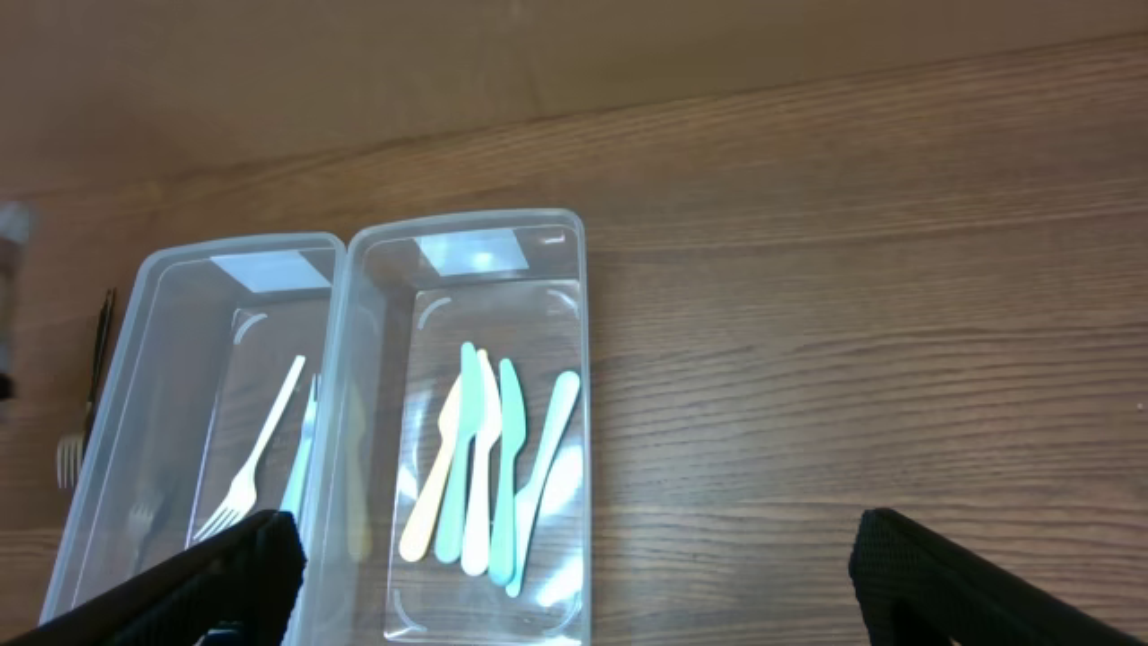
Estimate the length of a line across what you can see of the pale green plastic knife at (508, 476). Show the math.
True size: about 16.4 cm
Edge pixels: (503, 584), (514, 369)
Size in the image = sqrt((514 - 503)^2 + (584 - 369)^2) = 215 px
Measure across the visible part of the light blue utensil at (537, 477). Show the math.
True size: about 14.3 cm
Edge pixels: (516, 551), (568, 371)
Size in the image = sqrt((568 - 516)^2 + (551 - 371)^2) = 187 px
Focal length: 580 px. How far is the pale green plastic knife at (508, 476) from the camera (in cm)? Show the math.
Distance from the camera = focal length * true size / size in the image = 580 * 16.4 / 215 = 44.2 cm
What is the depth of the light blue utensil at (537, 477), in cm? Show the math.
Distance from the camera = focal length * true size / size in the image = 580 * 14.3 / 187 = 44.4 cm
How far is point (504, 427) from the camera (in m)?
0.47
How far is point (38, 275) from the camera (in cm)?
62.9
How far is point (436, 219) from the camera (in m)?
0.45
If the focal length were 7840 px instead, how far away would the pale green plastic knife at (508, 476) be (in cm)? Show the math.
Distance from the camera = focal length * true size / size in the image = 7840 * 16.4 / 215 = 598.0 cm
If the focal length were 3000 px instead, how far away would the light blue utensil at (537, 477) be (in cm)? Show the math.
Distance from the camera = focal length * true size / size in the image = 3000 * 14.3 / 187 = 229.4 cm
